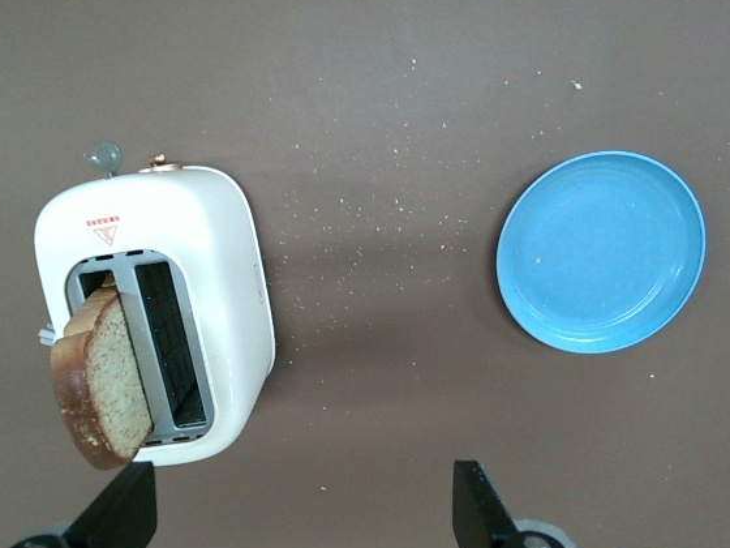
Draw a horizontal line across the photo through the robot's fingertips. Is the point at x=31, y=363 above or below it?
In the photo, the point at x=31, y=363 is above the robot's fingertips.
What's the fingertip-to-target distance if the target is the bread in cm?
I estimate 19.9 centimetres.
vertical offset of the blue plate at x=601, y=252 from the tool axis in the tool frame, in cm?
Move the gripper 6.1 centimetres up.
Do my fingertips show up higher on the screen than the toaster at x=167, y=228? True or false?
False.
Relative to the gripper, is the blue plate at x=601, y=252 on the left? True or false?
False.
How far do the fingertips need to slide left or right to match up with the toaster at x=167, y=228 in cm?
About 10.5 centimetres to the left, I think.
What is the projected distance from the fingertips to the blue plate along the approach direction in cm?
34.0 centimetres from the fingertips.
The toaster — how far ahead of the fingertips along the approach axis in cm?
Around 18.5 centimetres to go.
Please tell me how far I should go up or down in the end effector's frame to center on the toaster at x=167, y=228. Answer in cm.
It's 8.1 centimetres up in the gripper's frame.
